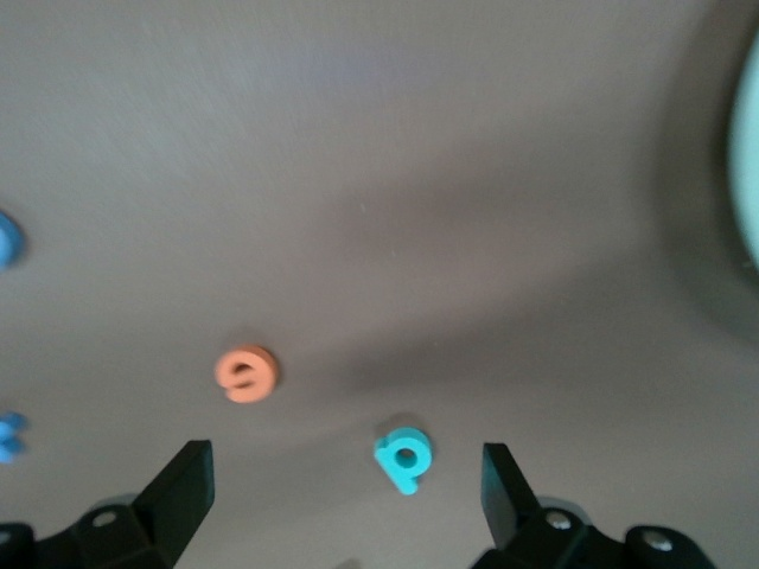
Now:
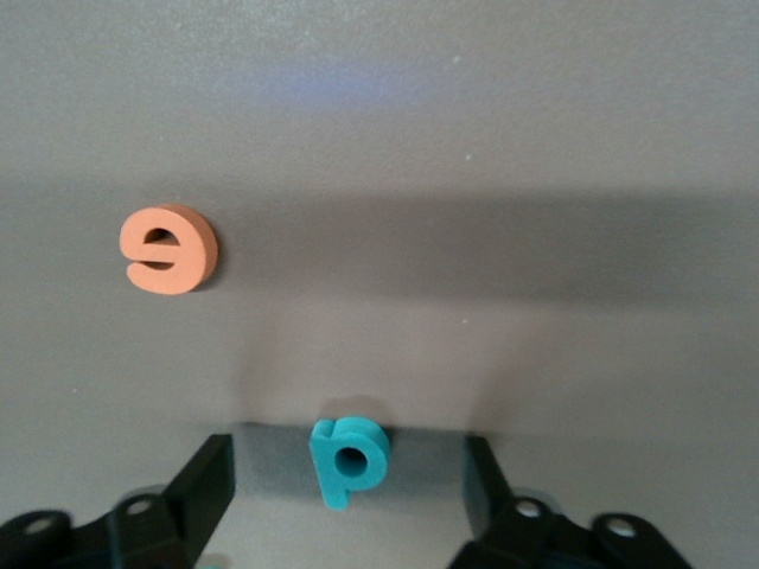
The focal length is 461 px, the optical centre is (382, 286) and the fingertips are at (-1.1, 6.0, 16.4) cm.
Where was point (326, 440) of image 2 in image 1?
[385, 450]
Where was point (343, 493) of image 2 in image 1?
[410, 480]
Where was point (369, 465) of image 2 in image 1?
[419, 457]
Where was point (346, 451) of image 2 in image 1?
[401, 451]
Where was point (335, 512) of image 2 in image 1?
[411, 497]
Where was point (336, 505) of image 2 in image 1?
[408, 490]
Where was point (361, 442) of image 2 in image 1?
[409, 443]
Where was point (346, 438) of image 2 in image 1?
[398, 443]
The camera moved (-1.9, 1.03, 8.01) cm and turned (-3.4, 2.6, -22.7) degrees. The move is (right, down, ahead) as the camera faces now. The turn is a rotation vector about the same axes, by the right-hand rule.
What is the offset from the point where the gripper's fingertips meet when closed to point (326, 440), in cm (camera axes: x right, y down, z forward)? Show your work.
In image 1: (385, 450)
Lens distortion: small
Corrected for the turn = (385, 450) rotated by (3.4, -2.6, 22.7) degrees = (307, 406)
Disparity in y = 406 - 440 = -34 px
Pixels from centre = 406 - 286 = 120 px
Depth = (focal length * move down - pixels from centre * move ahead) / disparity = (461 * 1.03 - 120 * 8.01) / (-34) = (474.83 - 961.2) / (-34) = -486.37 / (-34) = 14.3 cm
Right of the camera = (x - centre x) * depth / focal length = (326 - 382) * 14.3 / 461 = -1.7 cm
Down from the camera = (y - centre y) * depth / focal length = (440 - 286) * 14.3 / 461 = 4.8 cm
From the fingertips = (right, down, depth) - fingertips = (-1.7, 4.8, 14.3) - (-1.1, 6.0, 16.4) = (-0.6, -1.2, -2.1) cm
Between the fingers? maybe
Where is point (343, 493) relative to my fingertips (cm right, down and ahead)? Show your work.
In image 1: (410, 480)
Lens distortion: small
Corrected for the turn = (410, 480) rotated by (3.4, -2.6, 22.7) degrees = (319, 441)
Disparity in y = 441 - 493 = -52 px
Pixels from centre = 441 - 286 = 155 px
Depth = (focal length * move down - pixels from centre * move ahead) / disparity = (461 * 1.03 - 155 * 8.01) / (-52) = (474.83 - 1241.55) / (-52) = -766.72 / (-52) = 14.7 cm
Right of the camera = (x - centre x) * depth / focal length = (343 - 382) * 14.7 / 461 = -1.2 cm
Down from the camera = (y - centre y) * depth / focal length = (493 - 286) * 14.7 / 461 = 6.6 cm
From the fingertips = (right, down, depth) - fingertips = (-1.2, 6.6, 14.7) - (-1.1, 6.0, 16.4) = (-0.1, 0.6, -1.7) cm
Between the fingers? yes
